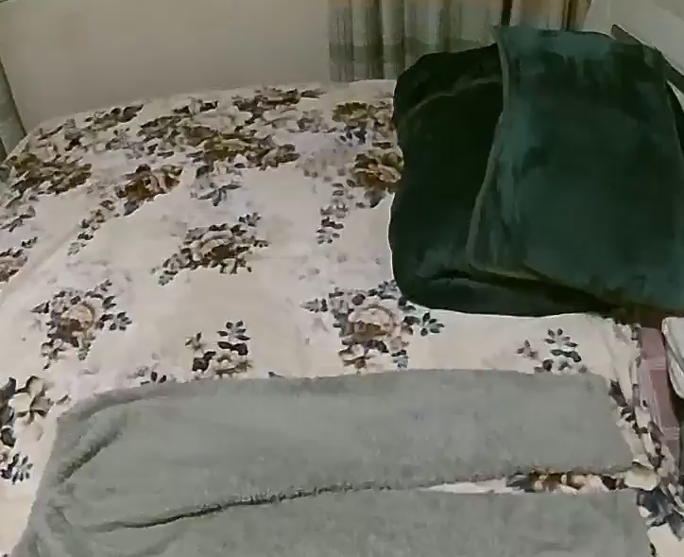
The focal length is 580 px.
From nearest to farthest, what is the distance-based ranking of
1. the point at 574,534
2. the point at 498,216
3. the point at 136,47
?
1. the point at 574,534
2. the point at 498,216
3. the point at 136,47

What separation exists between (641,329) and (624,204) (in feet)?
0.809

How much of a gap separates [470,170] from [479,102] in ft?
0.638

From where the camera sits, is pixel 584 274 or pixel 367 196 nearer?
pixel 584 274

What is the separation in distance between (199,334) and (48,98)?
5.377 feet

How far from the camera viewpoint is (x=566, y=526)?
704 millimetres

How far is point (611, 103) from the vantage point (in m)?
1.028

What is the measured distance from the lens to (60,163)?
5.277 feet

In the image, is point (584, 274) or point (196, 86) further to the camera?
point (196, 86)

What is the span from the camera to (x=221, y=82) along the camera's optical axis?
2081mm

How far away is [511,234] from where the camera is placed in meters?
0.963

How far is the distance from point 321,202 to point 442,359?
516 millimetres

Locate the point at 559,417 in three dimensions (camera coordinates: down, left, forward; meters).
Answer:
(0.213, -0.348, 0.857)

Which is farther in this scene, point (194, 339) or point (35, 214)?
point (35, 214)

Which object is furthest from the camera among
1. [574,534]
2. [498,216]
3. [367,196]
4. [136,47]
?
[136,47]

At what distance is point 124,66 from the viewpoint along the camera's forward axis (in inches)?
79.31

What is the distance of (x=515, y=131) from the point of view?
1045 millimetres

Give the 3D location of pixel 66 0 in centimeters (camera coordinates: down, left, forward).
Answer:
(-108.7, 101.9, 182.2)

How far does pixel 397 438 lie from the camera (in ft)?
2.757

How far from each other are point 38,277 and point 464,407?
37.73 inches

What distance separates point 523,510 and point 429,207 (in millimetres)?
574

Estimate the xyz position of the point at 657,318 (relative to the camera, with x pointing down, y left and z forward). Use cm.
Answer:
(5.6, -61.2, 101.1)

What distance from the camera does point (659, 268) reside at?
3.032 ft
